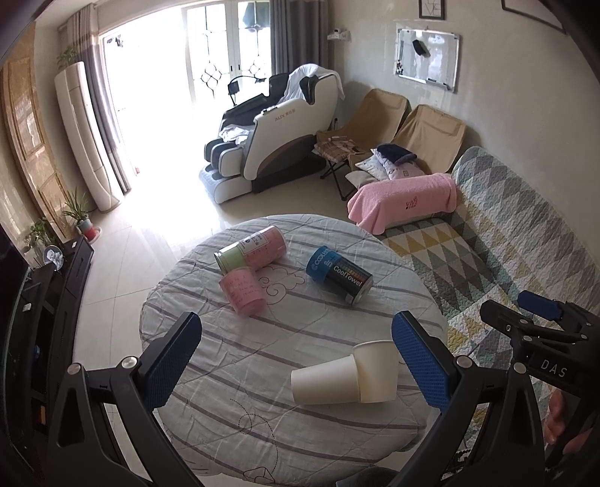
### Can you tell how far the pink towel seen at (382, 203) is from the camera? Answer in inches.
35.9 in.

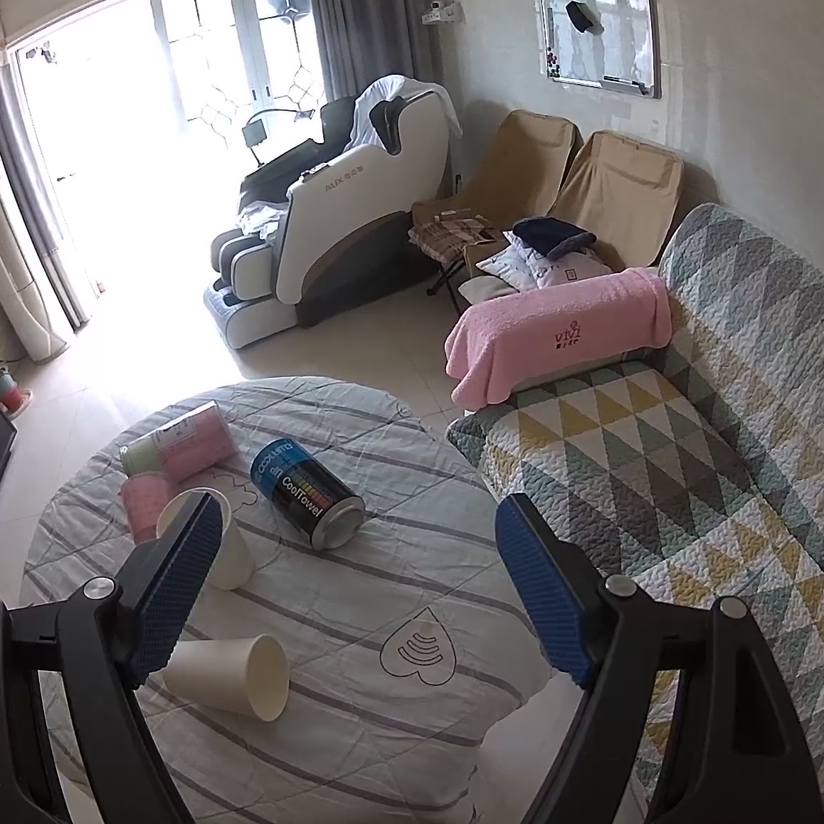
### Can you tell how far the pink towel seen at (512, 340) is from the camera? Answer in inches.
35.5 in.

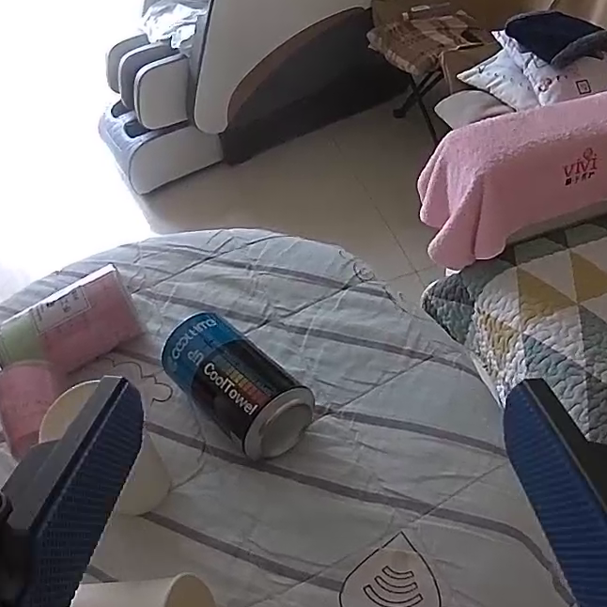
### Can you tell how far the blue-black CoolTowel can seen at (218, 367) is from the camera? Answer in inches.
15.8 in.

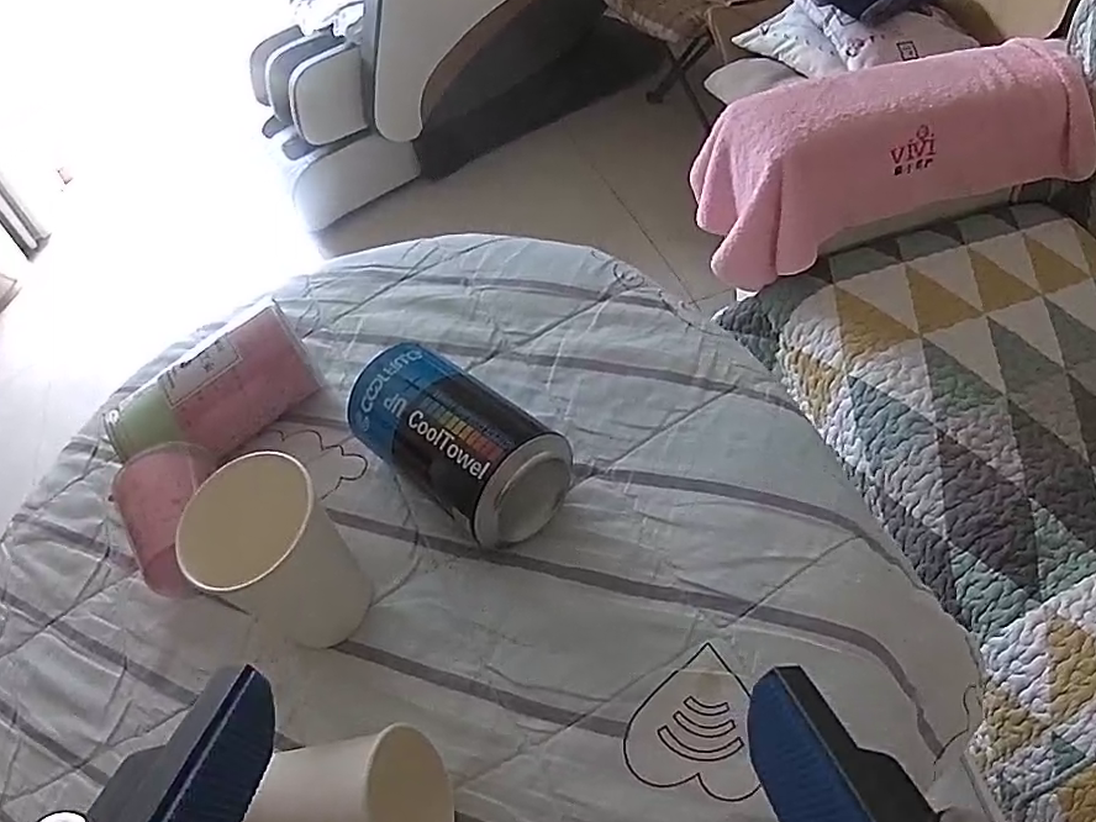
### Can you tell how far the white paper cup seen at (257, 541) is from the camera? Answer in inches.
13.6 in.

